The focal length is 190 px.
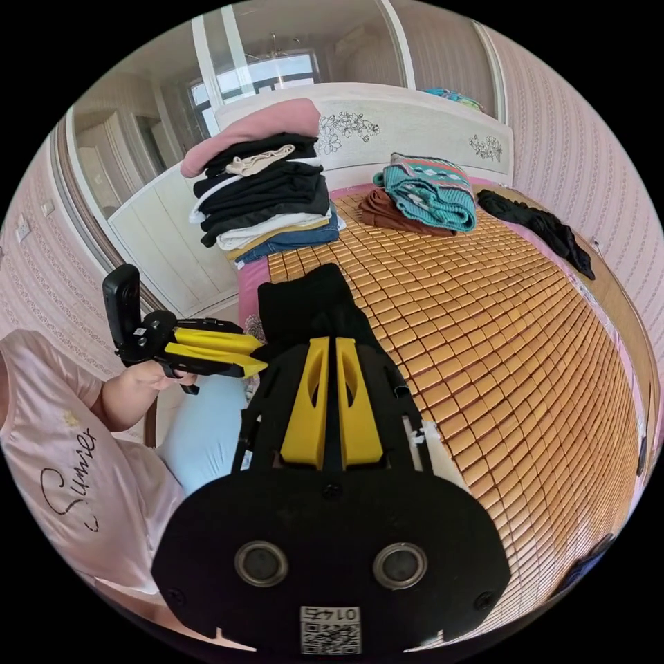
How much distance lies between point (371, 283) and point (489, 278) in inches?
10.94

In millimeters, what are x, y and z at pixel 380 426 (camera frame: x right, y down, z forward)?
(17, 32, 66)

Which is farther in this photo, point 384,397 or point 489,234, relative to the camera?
point 489,234

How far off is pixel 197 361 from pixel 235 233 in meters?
0.368

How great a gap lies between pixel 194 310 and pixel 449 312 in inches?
63.26

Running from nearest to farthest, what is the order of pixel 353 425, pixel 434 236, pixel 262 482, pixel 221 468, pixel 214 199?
pixel 262 482
pixel 353 425
pixel 221 468
pixel 214 199
pixel 434 236

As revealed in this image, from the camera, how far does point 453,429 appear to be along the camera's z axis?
20.9 cm

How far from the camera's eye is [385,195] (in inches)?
16.32

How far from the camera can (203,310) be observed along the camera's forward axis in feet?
4.168

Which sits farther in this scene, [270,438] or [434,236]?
[434,236]

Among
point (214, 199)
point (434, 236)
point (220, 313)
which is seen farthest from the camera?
point (220, 313)

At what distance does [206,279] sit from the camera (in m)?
1.107

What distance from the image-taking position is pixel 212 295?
1.214 metres

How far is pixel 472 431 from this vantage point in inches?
8.02

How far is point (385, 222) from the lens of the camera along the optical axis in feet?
1.538

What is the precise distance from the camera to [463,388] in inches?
9.29

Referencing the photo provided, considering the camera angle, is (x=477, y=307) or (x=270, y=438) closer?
(x=270, y=438)

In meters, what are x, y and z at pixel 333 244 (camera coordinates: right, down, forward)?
(-0.003, -0.245, 0.469)

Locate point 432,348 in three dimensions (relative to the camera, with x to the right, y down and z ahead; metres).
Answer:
(0.151, 0.015, 0.275)

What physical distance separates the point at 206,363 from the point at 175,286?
1.348m

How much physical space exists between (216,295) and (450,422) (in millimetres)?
1481

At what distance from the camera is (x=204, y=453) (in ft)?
0.920

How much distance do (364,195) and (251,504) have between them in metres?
0.897
